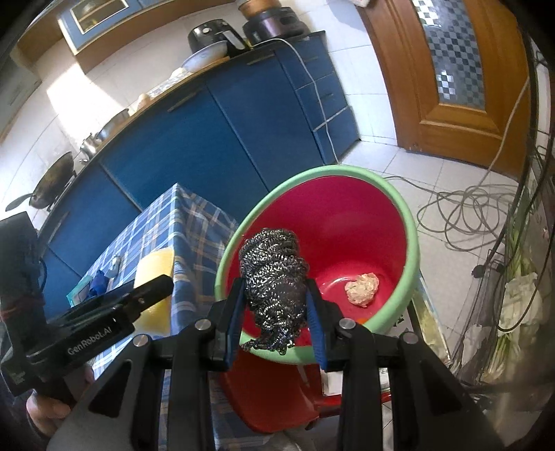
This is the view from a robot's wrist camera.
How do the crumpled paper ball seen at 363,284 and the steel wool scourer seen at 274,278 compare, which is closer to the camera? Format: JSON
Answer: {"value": "steel wool scourer"}
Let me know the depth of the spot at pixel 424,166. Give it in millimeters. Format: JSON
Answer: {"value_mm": 886}
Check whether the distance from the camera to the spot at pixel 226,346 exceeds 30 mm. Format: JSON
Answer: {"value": true}
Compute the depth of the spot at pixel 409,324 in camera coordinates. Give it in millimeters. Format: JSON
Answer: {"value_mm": 309}
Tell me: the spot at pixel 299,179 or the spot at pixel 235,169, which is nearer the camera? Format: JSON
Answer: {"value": "spot at pixel 299,179"}
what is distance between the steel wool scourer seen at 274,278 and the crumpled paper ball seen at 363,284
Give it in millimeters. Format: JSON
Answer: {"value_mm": 325}
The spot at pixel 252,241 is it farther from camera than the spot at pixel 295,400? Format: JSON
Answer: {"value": false}
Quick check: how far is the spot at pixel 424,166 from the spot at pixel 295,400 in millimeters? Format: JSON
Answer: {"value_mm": 1156}
